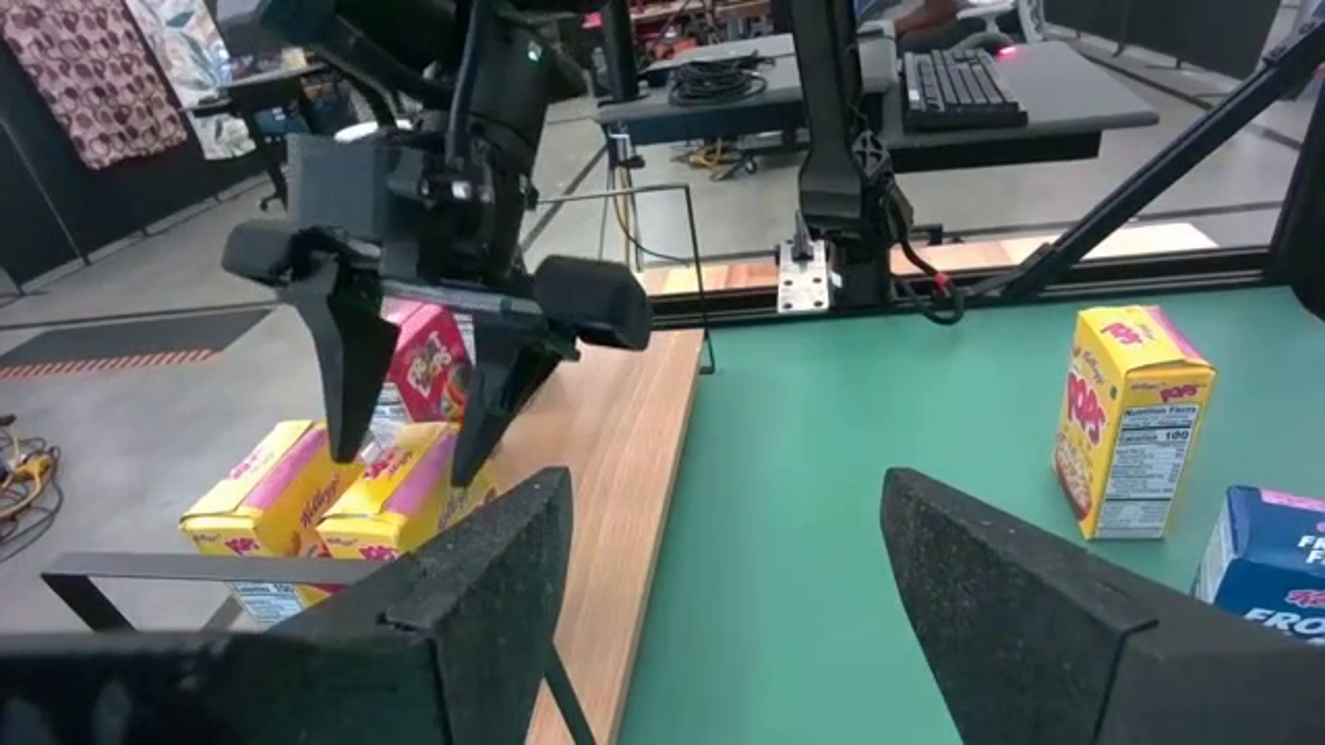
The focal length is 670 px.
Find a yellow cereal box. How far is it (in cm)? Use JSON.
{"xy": [1139, 375], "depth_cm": 34.0}
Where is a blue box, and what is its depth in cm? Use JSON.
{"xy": [1263, 565], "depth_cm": 24.0}
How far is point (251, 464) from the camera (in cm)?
31.4
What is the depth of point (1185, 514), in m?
0.404
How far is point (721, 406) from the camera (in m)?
0.575
